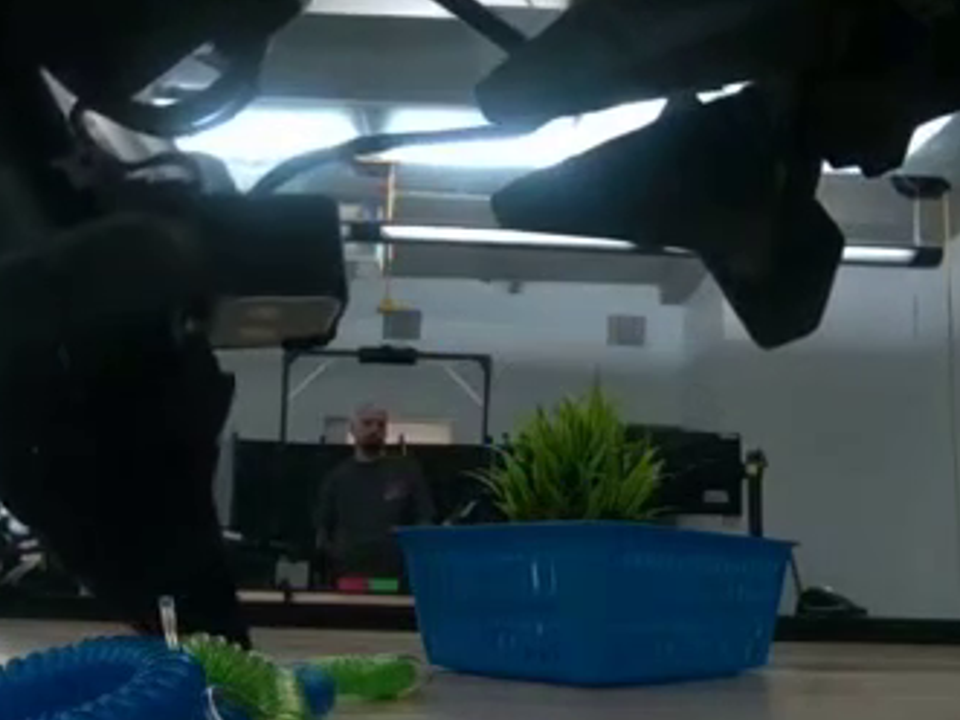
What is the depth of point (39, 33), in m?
0.230
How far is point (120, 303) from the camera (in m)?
0.178
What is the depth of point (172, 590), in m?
0.232
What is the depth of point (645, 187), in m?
0.259
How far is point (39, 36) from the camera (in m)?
0.240
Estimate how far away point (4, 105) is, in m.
0.244
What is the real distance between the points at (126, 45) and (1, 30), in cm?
4.4
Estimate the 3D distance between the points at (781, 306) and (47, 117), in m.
0.216
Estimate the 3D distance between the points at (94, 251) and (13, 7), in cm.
9.4
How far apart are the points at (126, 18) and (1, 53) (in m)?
0.043
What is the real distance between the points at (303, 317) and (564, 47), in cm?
11.0
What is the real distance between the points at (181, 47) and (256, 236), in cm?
5.0
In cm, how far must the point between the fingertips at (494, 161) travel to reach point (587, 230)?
3.3
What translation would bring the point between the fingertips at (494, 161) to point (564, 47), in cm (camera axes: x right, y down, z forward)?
1.6, -1.8, -2.3
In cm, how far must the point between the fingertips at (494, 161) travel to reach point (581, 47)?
3.6
